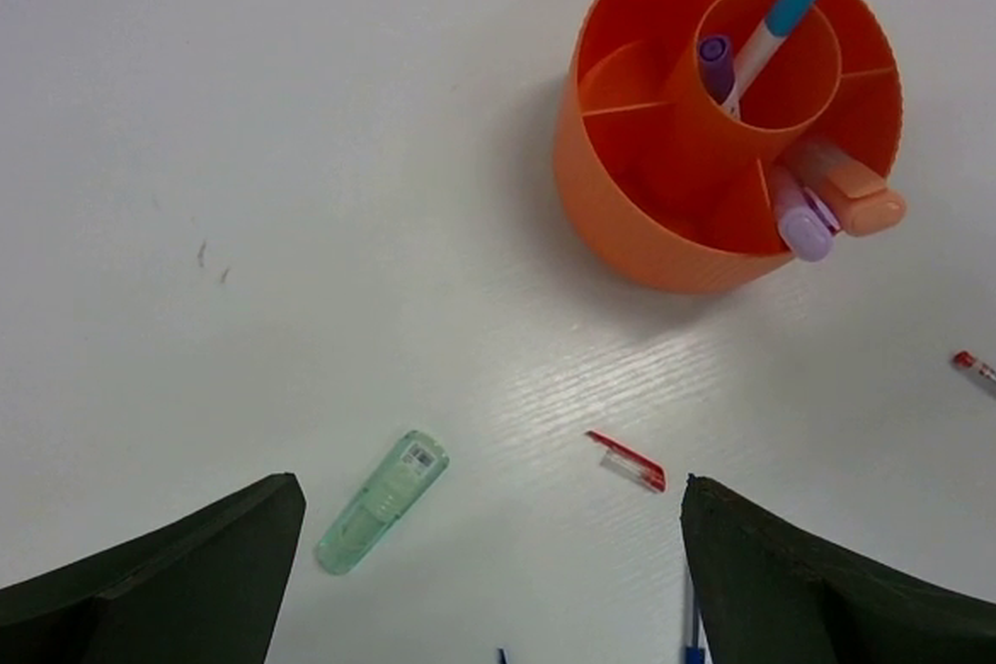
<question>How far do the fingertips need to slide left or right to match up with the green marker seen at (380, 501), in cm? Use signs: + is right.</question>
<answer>-6.1</answer>
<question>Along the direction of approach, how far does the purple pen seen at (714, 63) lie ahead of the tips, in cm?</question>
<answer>16.9</answer>
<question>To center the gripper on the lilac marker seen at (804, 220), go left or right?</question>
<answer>right</answer>
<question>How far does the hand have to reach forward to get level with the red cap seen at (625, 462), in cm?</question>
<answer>13.0</answer>
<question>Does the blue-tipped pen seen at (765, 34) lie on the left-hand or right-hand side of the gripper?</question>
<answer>right</answer>
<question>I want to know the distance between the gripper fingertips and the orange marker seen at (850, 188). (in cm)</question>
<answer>21.1</answer>
